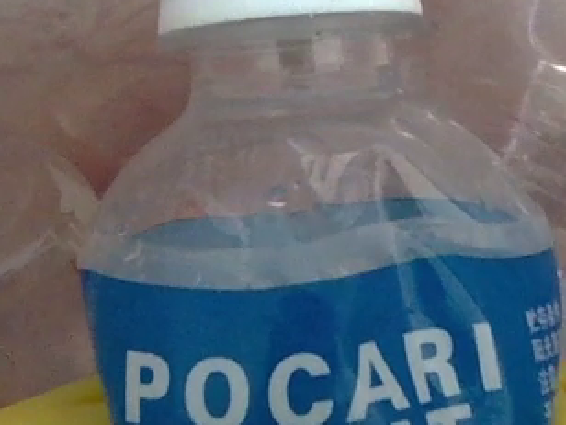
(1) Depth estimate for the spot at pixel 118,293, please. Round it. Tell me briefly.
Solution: 7cm.
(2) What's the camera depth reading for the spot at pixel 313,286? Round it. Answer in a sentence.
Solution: The camera is 6cm from the spot at pixel 313,286.
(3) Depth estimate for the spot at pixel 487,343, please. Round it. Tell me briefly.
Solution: 6cm from the camera.
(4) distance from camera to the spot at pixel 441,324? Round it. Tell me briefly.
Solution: Estimated at 6cm.
